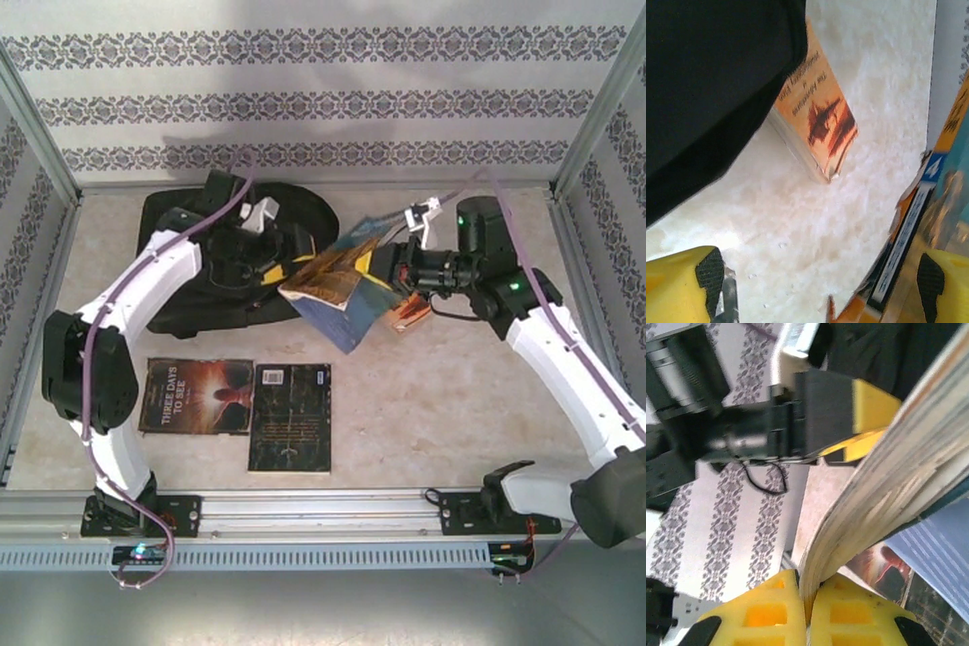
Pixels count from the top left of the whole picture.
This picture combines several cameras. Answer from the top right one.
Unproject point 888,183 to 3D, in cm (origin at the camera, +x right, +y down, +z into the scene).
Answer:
(15.8, 4.2, 52.2)

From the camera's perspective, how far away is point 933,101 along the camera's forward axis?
66.7 cm

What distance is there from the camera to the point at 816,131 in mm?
326

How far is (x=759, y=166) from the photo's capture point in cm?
30.6

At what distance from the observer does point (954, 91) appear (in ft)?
2.064

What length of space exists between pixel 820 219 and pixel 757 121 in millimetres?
267

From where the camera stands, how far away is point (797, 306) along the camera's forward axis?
38.6cm

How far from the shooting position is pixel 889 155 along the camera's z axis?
51.0 centimetres

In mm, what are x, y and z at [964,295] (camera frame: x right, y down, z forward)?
(39, 33, 64)

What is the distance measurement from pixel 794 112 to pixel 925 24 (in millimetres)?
414

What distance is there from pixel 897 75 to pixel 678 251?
1.444 ft

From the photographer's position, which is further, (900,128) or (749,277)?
(900,128)

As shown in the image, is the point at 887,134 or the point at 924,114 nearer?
the point at 887,134

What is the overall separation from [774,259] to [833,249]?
0.393 ft

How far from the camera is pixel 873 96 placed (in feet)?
1.453

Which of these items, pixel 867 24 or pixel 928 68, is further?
pixel 928 68

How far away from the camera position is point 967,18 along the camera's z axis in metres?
0.585

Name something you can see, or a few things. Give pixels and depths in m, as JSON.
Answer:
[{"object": "orange book", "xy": [817, 123], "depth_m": 0.327}]
